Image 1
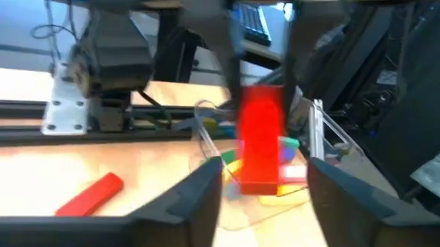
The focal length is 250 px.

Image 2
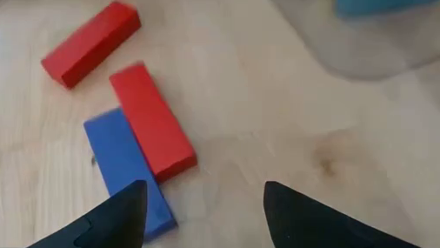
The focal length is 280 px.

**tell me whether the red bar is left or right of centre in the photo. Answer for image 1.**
left

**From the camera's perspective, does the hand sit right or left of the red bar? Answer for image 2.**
right

